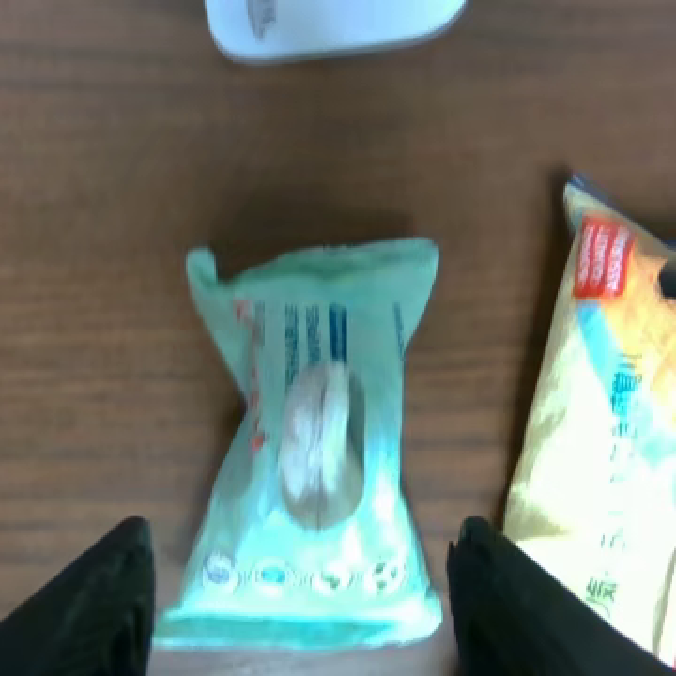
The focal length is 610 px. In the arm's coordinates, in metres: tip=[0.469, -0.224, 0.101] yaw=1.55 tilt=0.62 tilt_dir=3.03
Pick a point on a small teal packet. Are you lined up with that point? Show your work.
Small teal packet: pixel (312, 451)
Where the gripper would land if lowered straight down: (276, 509)
Error right in the picture ≈ 0.009 m
Error up in the picture ≈ 0.015 m
Picture right, in the arm's axes = (cos(yaw), sin(yaw)) = (cos(1.55), sin(1.55)) = (0.021, 1.000)
Picture up, in the arm's axes = (-sin(yaw), cos(yaw)) = (-1.000, 0.021)
Move = error right · picture right + error up · picture up = 0.009 · (0.021, 1.000) + 0.015 · (-1.000, 0.021) = (-0.015, 0.009) m
New position = tip + move = (0.469, -0.224) + (-0.015, 0.009) = (0.454, -0.215) m
Length of the move = √((-0.015)² + 0.009²) = 0.017 m
Lined up (within 0.02 m)? 0.017 < 0.02, so yes
